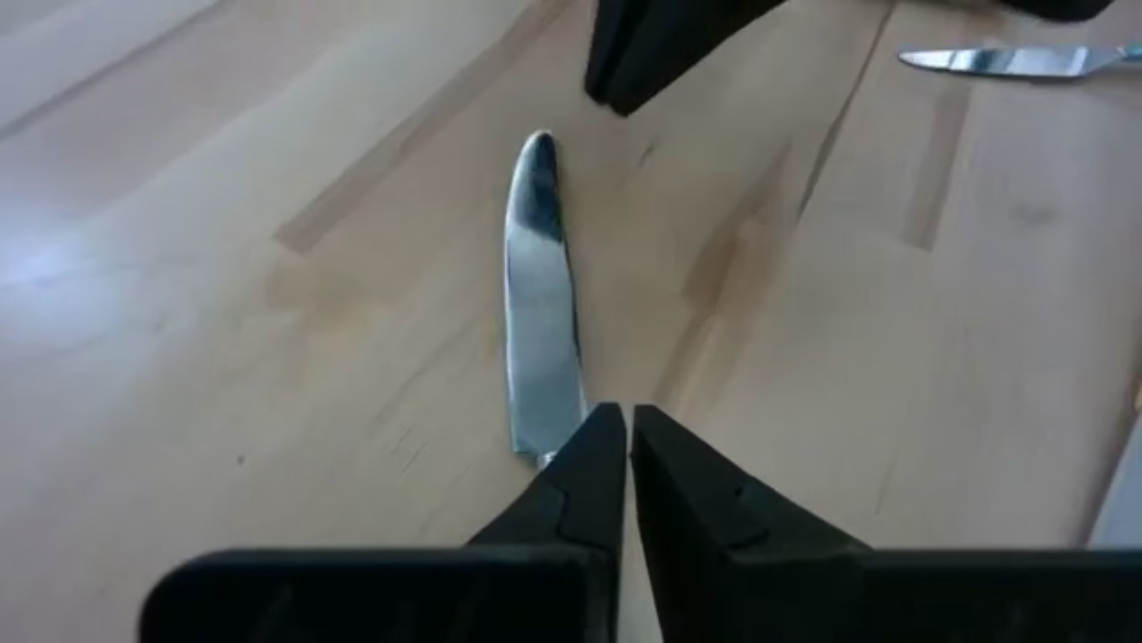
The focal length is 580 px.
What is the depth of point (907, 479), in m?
0.147
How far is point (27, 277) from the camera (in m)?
0.149
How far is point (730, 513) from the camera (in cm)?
6.5
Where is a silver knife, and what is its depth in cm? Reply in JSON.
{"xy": [545, 374], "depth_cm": 14.9}
